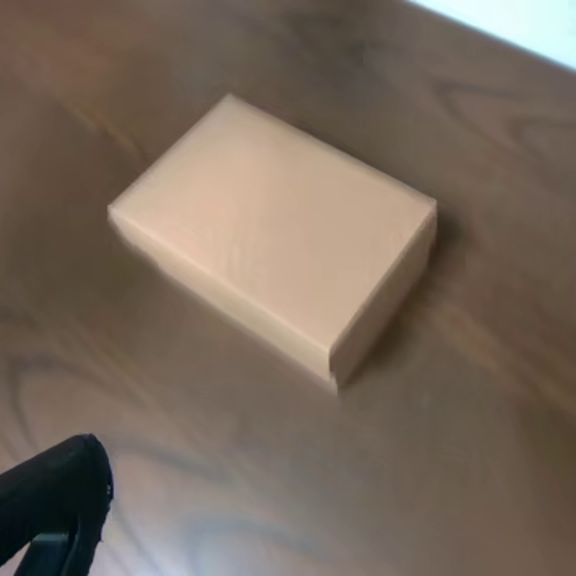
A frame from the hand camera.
1. how far is the box seen at x=264, y=218 in front of gripper along the direction its pointing
Answer in millimetres. Roughly is fine. Tell me briefly.
I'd say 279 mm.
2. distance left right from fingers to the box seen at x=264, y=218 in millimetres? Roughly is fine. Tell me briefly.
About 68 mm to the left.
